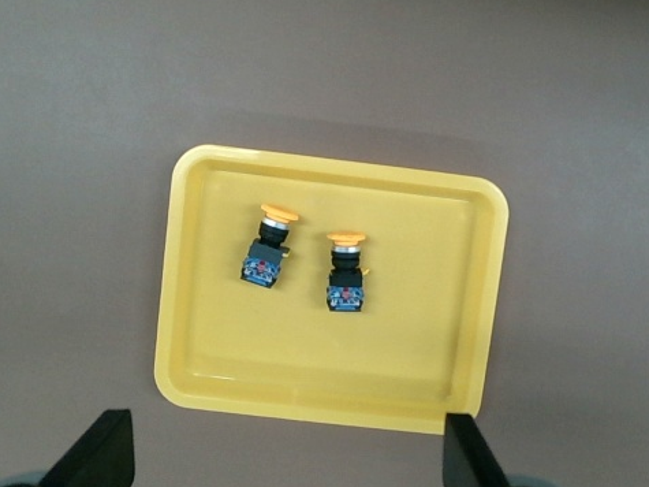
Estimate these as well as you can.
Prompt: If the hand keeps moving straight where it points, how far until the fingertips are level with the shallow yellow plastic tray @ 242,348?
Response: 38.5 cm

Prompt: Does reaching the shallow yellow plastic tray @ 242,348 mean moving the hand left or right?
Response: Left

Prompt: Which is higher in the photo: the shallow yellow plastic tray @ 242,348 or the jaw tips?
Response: The shallow yellow plastic tray @ 242,348

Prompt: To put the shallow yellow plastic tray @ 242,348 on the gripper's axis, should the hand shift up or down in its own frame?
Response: Down

